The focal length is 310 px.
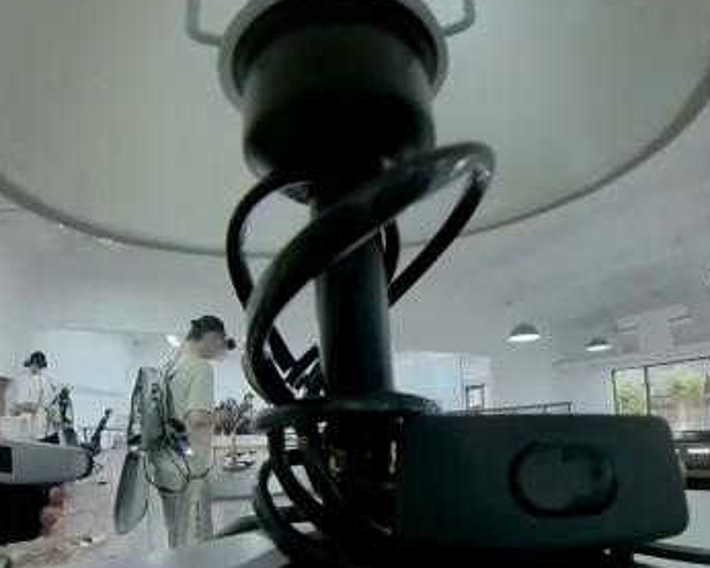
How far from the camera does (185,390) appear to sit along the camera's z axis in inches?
54.37

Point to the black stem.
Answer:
[341,284]

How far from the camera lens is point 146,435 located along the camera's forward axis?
1.219 m

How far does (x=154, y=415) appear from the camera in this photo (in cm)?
126.2

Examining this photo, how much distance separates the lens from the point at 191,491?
122.7 centimetres
